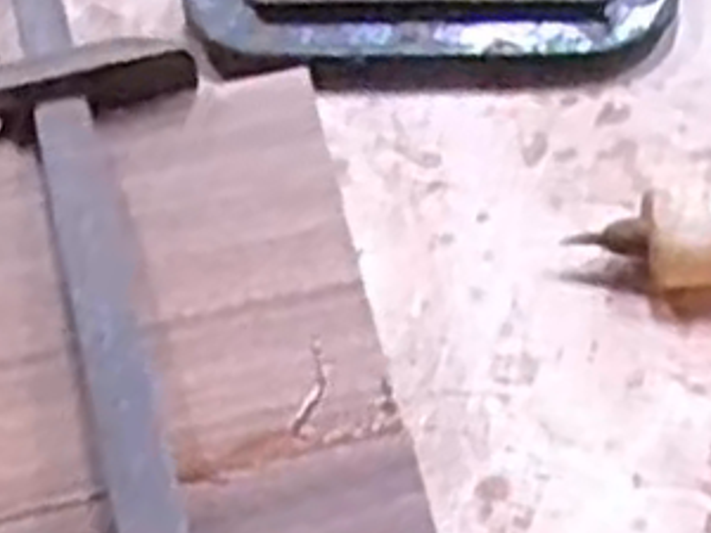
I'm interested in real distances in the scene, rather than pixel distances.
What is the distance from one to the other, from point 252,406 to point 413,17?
266mm

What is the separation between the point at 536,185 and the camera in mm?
730

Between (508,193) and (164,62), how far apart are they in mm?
165

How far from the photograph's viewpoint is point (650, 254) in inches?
26.53

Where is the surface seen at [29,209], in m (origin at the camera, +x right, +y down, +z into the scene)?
(-0.126, -0.022, 0.642)

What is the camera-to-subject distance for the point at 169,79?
2.203ft

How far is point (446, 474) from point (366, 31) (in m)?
0.243

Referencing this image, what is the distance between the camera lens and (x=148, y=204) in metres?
0.634

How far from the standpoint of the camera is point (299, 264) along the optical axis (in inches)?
24.26

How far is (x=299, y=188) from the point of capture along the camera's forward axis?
0.641 metres

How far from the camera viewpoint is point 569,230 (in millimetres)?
710

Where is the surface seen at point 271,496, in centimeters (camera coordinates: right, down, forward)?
(-2.9, 7.9, 55.8)

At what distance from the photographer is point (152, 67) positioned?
2.194 ft

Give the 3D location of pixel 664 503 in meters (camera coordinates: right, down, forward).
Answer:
(0.120, 0.092, 0.626)

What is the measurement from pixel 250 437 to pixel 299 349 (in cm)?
3.9

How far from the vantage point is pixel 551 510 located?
2.059ft
